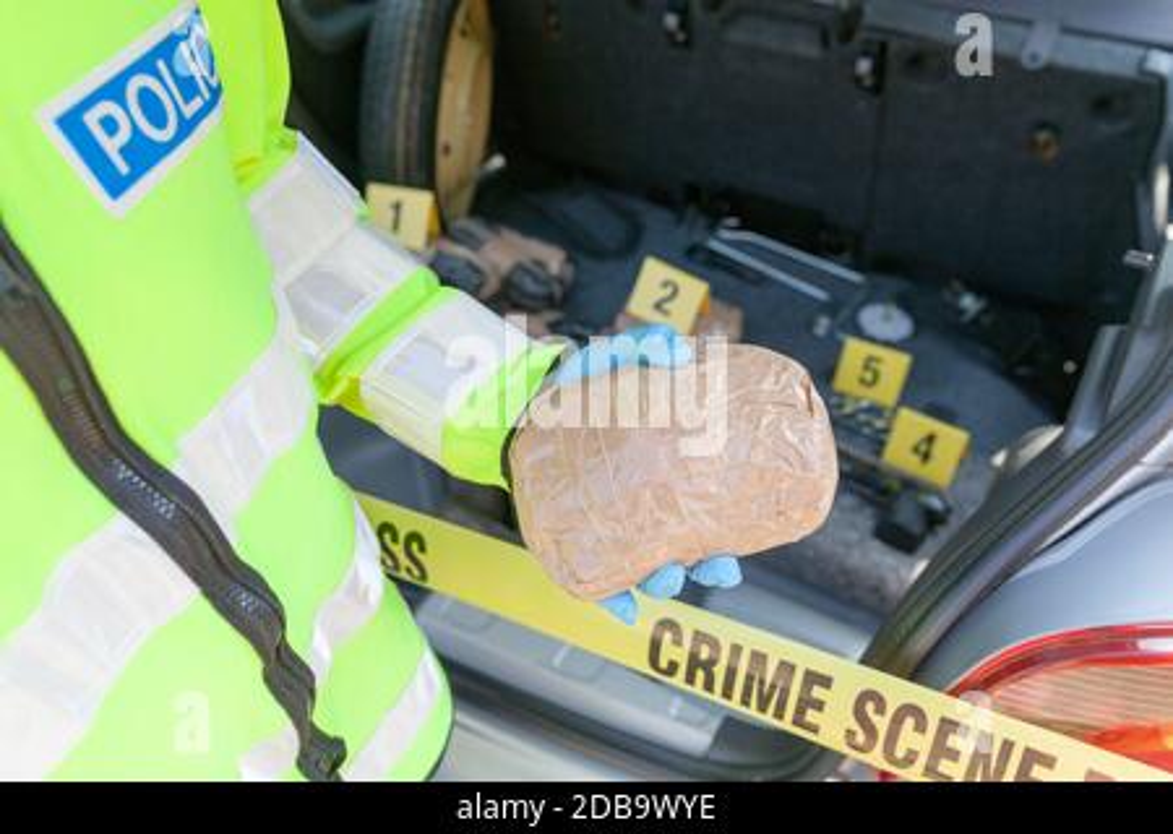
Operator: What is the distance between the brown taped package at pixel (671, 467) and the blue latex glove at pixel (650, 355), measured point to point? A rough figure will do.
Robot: 0.07 m
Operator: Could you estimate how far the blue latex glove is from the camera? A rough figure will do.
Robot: 1.10 m
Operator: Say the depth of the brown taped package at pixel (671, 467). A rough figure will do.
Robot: 1.07 m
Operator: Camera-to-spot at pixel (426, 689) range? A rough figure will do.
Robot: 1.35 m
